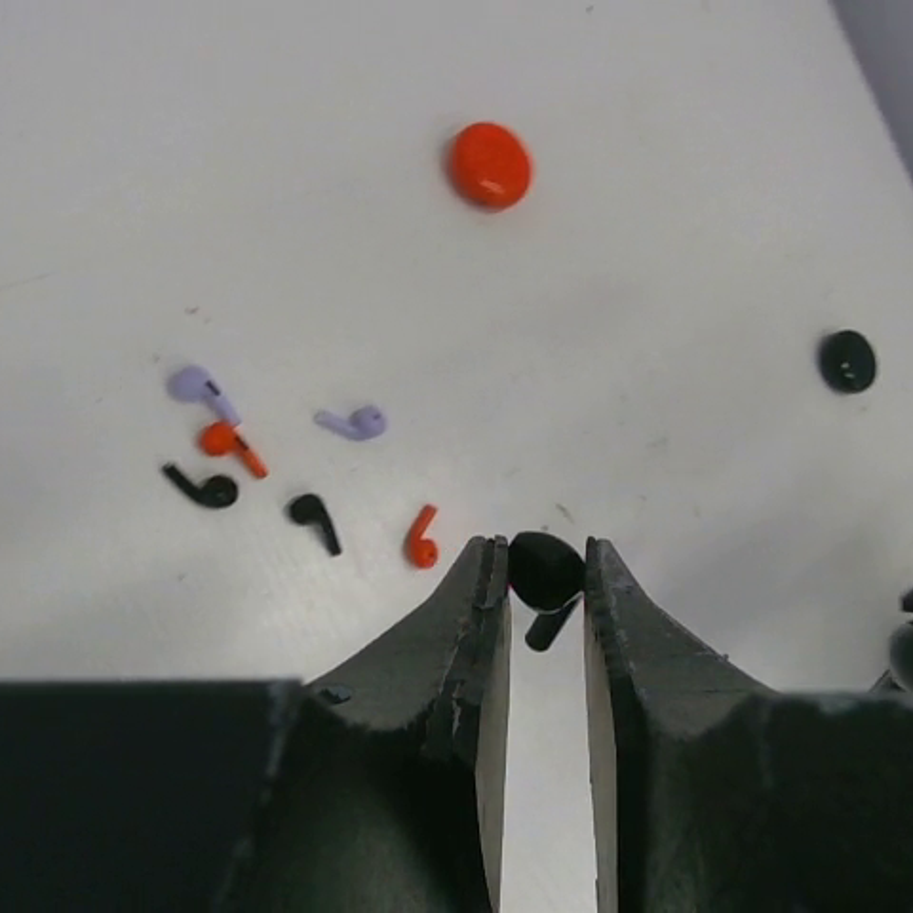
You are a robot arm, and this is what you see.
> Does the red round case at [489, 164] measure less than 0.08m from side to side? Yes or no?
Yes.
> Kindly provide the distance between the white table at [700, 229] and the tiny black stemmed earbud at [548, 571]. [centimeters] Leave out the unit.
43.2
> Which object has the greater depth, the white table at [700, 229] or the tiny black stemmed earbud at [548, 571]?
white table
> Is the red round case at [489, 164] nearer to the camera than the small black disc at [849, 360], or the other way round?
red round case
